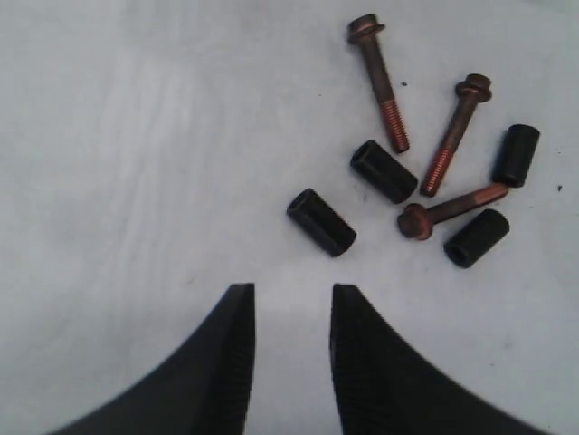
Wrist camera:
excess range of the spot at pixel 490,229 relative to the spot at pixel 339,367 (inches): 5.6
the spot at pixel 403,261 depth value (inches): 9.4
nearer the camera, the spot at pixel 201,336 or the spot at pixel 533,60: spot at pixel 201,336
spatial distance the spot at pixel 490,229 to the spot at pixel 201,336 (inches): 8.0
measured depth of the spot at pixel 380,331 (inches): 3.6
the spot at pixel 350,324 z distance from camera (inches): 3.7
